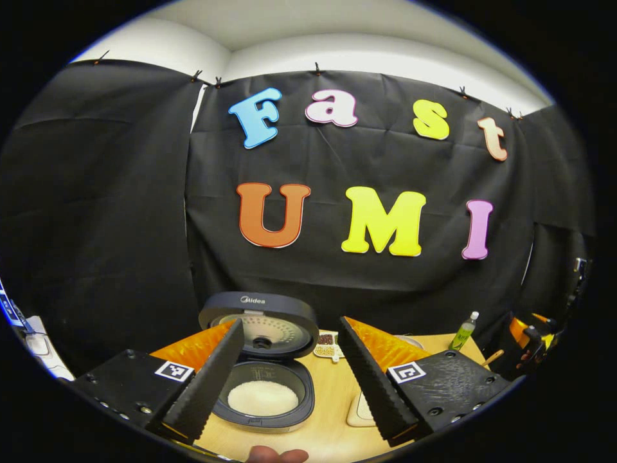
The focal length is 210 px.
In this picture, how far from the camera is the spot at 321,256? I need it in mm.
812 mm

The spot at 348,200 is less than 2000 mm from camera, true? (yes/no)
Yes

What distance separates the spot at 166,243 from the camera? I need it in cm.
74 cm

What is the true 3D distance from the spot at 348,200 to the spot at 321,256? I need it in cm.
27 cm

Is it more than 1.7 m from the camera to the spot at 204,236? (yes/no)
No

